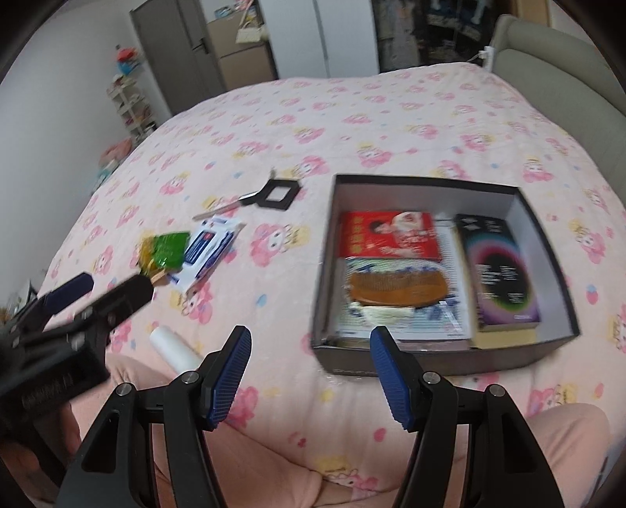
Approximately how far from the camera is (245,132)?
0.644 meters

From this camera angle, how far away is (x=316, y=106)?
27.56 inches

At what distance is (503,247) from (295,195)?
0.370 m

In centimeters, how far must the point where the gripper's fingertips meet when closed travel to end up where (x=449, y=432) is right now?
9.0

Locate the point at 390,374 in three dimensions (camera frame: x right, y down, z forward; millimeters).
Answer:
(32, 43, 86)

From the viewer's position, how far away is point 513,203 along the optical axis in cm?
27.2

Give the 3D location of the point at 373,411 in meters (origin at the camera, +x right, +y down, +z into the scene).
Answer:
(0.074, 0.168, 0.237)

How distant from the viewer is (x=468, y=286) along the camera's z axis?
25.4 cm

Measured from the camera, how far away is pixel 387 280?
27.8cm

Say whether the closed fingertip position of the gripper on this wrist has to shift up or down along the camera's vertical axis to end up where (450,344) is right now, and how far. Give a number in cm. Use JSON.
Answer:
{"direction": "down", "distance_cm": 4.6}

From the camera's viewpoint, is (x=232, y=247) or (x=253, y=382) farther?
(x=232, y=247)

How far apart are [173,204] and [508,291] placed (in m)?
0.671

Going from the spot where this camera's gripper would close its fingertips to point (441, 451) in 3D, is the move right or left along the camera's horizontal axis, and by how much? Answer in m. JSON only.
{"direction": "right", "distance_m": 0.034}

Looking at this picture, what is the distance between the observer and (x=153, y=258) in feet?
1.199

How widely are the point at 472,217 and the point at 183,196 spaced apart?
60.3 centimetres

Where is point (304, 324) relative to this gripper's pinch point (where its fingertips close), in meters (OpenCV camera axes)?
(-0.008, 0.037, 0.172)

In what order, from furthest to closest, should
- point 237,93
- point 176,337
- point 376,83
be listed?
point 237,93 > point 376,83 > point 176,337

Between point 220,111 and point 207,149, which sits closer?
point 207,149

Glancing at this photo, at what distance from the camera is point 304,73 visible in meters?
1.431

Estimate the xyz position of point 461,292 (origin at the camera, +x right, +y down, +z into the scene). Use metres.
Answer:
(0.184, 0.031, 0.251)

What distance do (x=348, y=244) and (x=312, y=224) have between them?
90 mm

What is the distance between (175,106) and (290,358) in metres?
3.116

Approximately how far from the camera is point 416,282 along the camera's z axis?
0.266 m

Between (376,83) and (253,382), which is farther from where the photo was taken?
(376,83)

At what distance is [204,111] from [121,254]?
0.896m

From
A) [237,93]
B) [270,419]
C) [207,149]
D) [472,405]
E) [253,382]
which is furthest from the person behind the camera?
[237,93]

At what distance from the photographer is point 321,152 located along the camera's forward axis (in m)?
0.509
